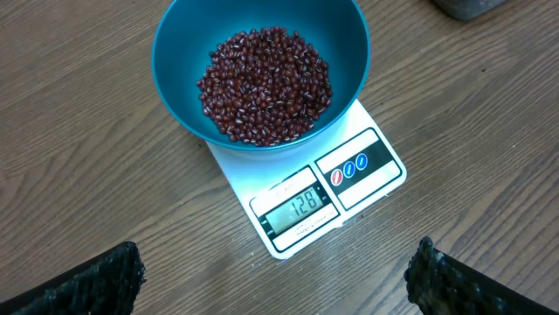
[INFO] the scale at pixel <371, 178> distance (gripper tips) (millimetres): 196
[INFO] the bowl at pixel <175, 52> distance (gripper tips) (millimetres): 210
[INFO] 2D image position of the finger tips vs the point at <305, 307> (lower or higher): higher
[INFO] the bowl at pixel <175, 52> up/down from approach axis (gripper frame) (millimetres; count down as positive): -47
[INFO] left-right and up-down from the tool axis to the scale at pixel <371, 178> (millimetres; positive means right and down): 87, 64
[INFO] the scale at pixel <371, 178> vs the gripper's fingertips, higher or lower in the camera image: higher
